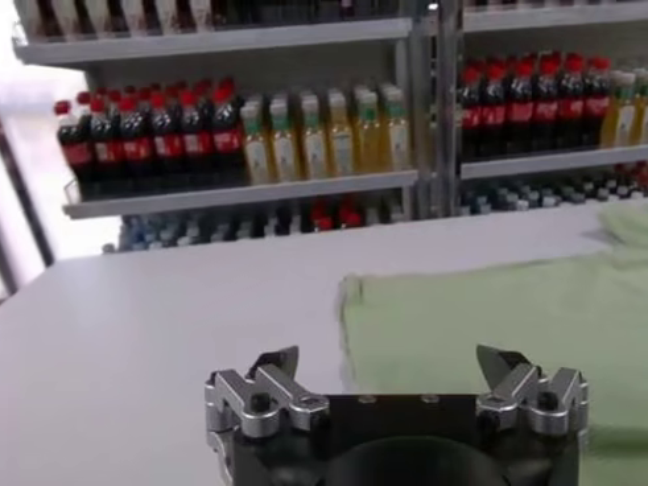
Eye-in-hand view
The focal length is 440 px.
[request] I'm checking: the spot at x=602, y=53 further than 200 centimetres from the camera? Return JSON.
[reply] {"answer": false}
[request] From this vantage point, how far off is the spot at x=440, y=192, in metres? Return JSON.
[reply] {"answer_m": 1.037}
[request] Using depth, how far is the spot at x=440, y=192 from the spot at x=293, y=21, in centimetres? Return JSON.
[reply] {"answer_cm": 53.3}
